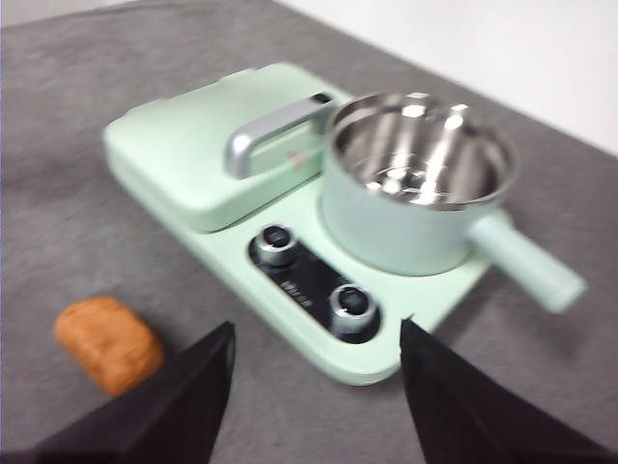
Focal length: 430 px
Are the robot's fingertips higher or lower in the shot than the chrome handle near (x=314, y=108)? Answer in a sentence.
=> The robot's fingertips are lower in the shot.
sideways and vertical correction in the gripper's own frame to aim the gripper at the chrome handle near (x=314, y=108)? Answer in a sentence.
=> It's 0.2 cm left and 3.1 cm up in the gripper's frame.
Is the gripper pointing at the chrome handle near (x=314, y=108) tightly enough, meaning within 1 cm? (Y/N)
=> N
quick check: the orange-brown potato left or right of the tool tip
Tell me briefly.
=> I'd say left.
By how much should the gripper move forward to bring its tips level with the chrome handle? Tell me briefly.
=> 32.1 cm ahead.
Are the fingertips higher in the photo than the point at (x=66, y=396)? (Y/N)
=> Y.
